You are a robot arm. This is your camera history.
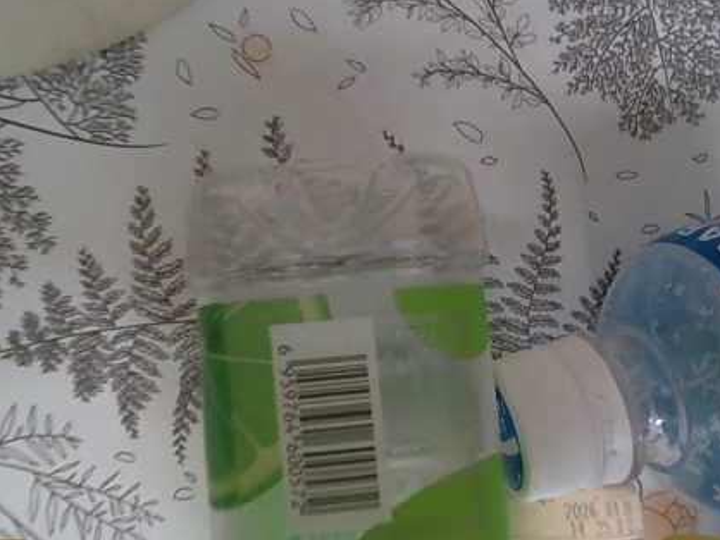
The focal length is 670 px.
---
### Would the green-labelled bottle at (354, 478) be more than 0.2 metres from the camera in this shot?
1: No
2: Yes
1

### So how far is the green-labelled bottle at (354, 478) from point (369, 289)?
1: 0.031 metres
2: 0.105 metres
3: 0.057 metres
1

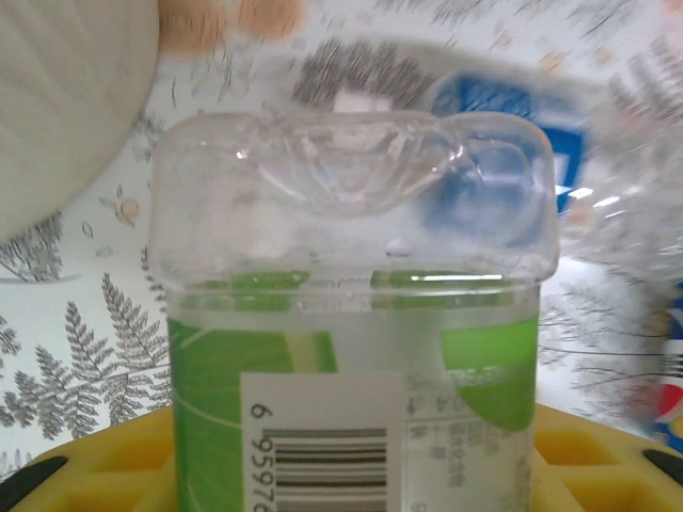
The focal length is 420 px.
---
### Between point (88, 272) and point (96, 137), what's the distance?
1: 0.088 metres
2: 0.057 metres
2

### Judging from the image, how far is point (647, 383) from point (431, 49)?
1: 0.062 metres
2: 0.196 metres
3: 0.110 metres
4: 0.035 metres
2

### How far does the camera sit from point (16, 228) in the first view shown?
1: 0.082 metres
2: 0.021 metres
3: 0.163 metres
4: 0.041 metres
3

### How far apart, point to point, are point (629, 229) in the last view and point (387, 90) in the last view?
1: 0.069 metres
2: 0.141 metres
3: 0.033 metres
2

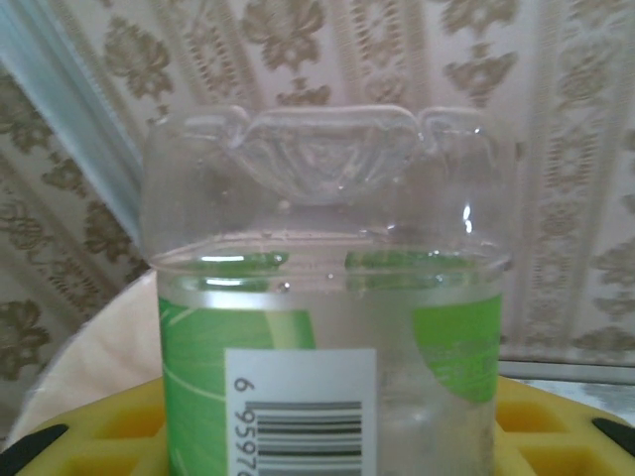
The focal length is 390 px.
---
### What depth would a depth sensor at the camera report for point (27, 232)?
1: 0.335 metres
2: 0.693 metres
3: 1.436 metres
1

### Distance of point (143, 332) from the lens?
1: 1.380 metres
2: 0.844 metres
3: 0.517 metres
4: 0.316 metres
4

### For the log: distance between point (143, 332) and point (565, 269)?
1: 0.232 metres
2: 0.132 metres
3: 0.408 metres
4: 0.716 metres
3

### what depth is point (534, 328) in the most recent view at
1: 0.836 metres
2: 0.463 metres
2

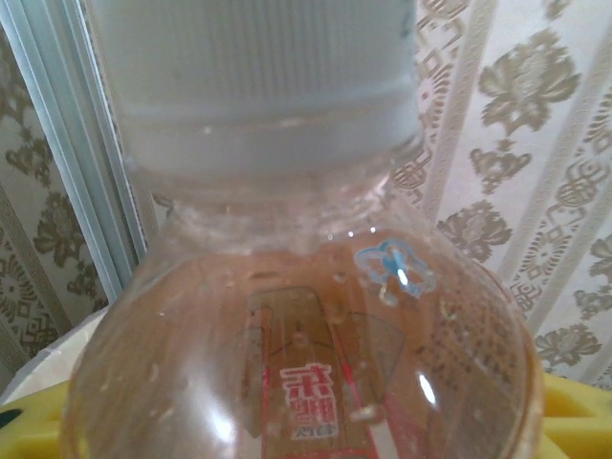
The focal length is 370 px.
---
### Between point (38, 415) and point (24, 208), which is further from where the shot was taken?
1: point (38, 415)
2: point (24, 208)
2

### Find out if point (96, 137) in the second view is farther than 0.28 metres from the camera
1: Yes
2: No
2

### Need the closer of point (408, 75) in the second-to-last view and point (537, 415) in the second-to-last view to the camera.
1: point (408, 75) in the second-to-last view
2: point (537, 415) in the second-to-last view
2

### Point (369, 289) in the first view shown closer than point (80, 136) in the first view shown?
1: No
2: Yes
2

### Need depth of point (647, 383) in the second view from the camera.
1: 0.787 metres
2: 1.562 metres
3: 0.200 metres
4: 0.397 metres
3

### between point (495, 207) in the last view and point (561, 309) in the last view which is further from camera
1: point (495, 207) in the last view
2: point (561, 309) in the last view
2

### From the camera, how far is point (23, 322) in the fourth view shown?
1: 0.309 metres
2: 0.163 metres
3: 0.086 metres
1

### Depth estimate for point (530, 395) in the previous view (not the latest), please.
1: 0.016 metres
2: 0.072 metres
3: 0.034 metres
2

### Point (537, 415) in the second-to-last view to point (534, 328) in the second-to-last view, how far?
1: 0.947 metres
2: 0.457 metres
2

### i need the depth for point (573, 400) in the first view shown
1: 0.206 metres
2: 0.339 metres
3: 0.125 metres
3

